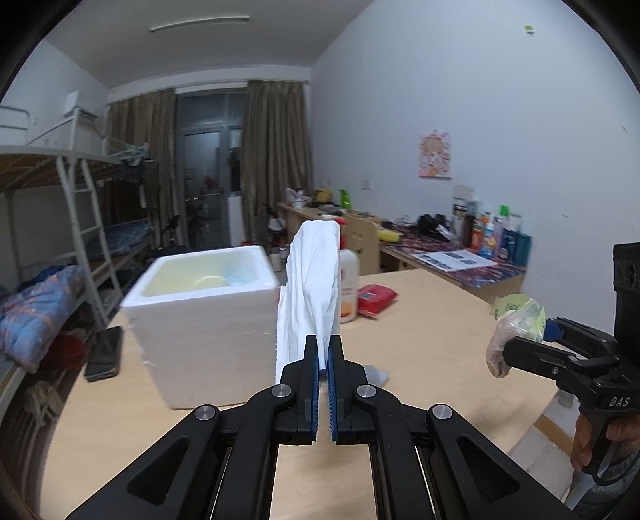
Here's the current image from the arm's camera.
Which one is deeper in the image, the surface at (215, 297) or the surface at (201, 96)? surface at (201, 96)
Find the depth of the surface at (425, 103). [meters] 1.25
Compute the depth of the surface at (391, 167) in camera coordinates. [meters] 1.77
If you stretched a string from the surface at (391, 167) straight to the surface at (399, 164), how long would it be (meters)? 0.10
